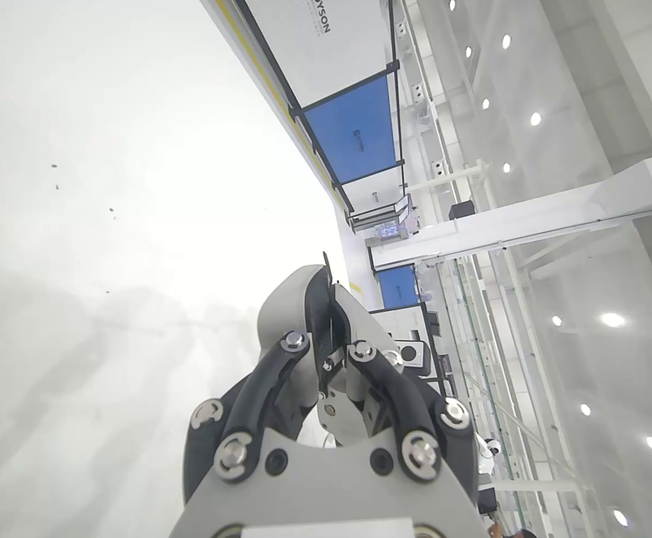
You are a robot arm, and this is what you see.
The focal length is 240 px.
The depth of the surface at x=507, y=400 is 396cm.
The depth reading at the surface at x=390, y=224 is 341cm.
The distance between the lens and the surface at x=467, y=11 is 432cm.
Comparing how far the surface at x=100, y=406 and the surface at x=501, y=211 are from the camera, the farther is the surface at x=501, y=211.
